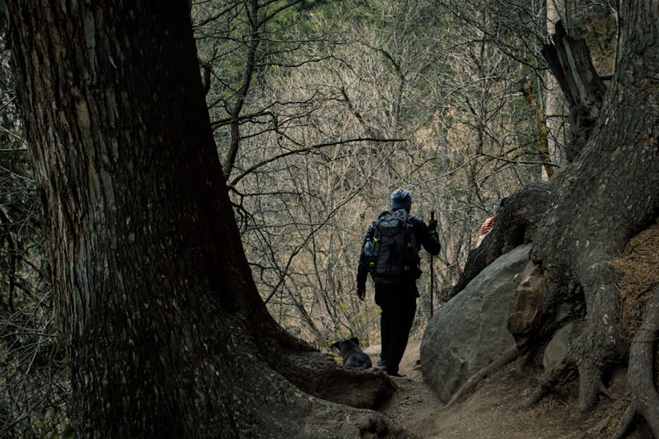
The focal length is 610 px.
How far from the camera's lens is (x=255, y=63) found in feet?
24.6

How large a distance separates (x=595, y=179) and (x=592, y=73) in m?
1.60

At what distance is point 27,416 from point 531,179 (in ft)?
37.7

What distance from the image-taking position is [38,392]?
5.85 metres

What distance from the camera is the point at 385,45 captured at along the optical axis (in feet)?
57.6

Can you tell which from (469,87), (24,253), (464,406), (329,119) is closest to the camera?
(464,406)

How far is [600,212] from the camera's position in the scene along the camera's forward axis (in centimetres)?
427

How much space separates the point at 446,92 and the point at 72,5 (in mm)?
12177

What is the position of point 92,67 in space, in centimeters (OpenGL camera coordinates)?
(-139, 89, -365)

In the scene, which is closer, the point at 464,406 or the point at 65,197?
the point at 65,197

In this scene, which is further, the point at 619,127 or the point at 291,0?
the point at 291,0

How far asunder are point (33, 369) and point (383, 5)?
47.3 feet

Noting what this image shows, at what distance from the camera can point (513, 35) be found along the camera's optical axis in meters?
12.6

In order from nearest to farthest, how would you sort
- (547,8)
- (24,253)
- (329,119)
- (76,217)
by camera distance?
(76,217), (24,253), (547,8), (329,119)

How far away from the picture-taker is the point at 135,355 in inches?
148

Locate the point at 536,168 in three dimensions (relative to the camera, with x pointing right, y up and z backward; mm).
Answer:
(4702, 1151, -13643)

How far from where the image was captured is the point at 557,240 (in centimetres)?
451

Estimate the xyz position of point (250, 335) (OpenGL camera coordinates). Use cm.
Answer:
(-53, -79, -414)

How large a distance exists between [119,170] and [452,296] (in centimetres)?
477

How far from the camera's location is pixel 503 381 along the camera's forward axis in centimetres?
479

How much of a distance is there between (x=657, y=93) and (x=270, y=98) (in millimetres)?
11714

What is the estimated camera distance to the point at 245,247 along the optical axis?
13912mm
